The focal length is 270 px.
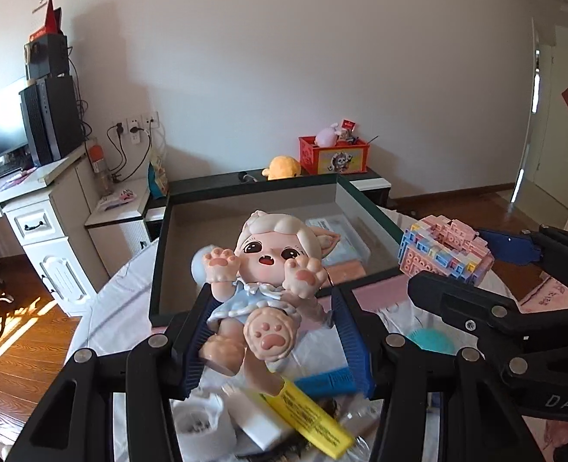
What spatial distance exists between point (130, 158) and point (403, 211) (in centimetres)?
180.9

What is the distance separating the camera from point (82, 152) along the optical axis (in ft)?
3.126

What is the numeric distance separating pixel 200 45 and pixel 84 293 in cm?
130.7

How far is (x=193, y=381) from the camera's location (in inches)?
2.75

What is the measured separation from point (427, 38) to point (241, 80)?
1296mm

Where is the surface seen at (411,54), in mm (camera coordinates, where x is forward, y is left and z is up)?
(1289, -837, 1115)

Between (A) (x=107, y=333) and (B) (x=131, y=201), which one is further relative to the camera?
(B) (x=131, y=201)

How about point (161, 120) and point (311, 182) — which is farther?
point (161, 120)

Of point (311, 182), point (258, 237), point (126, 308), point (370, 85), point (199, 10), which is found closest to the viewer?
point (258, 237)

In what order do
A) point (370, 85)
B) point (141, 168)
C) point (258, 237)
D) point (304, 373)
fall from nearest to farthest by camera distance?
point (258, 237), point (304, 373), point (141, 168), point (370, 85)

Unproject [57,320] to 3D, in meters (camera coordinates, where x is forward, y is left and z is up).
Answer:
(0.970, 1.191, -0.494)

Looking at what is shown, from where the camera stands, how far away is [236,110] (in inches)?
49.36

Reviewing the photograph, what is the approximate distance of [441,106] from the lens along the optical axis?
5.039 feet

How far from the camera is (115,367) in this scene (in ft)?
0.208

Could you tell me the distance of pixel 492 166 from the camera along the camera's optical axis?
202.8 cm

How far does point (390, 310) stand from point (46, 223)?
44.79 inches

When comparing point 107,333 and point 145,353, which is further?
point 107,333

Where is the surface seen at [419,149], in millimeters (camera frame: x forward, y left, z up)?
(1682, -984, 576)

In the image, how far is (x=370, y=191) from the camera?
1259mm

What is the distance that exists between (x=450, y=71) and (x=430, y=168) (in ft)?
2.568

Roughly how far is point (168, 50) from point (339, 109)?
979 mm

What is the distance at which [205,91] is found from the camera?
45.46 inches

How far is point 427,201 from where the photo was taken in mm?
1966
